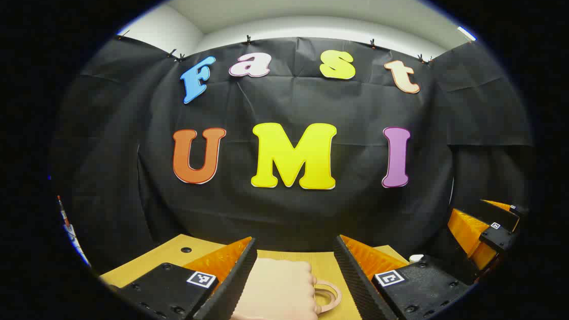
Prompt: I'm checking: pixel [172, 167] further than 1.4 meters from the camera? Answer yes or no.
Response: no

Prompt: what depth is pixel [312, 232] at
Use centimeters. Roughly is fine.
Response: 58 centimeters

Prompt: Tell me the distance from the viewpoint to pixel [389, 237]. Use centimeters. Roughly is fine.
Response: 55 centimeters

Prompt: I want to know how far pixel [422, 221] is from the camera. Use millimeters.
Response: 511 millimeters

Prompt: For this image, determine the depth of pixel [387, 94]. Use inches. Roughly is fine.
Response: 24 inches

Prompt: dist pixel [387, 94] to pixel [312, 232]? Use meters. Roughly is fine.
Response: 0.80 meters

